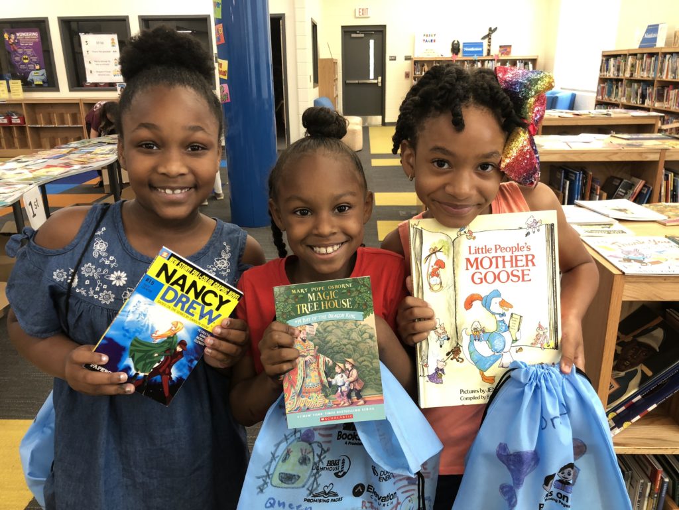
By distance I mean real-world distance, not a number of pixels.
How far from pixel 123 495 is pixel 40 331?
0.40m

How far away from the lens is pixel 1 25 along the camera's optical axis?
28.2 feet

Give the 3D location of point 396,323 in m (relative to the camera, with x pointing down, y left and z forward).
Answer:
(0.14, -0.12, 1.00)

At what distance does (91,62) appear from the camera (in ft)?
28.6

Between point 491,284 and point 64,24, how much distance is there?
394 inches

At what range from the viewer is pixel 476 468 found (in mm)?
917

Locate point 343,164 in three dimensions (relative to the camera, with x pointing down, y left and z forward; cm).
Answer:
(-18, -1, 97)

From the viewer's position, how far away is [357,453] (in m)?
0.89

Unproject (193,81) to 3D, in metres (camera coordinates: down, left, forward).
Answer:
(-0.37, 0.31, 1.02)

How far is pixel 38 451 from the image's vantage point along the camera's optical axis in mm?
1187

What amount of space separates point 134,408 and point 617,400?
133 cm

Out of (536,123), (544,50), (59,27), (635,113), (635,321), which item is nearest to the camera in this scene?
(536,123)

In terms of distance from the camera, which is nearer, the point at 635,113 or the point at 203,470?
the point at 203,470

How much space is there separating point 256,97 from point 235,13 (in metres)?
0.73

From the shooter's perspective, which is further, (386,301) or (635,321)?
(635,321)

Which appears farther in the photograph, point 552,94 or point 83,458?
point 552,94

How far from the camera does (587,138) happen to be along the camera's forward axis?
133 inches

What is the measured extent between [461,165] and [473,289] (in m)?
0.25

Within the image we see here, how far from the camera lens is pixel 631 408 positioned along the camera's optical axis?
55.7 inches

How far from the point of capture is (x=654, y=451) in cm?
140

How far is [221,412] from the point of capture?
1.08 m

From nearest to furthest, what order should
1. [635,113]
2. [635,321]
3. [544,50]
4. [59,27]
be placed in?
[635,321], [635,113], [59,27], [544,50]

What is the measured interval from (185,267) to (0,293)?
3.35m
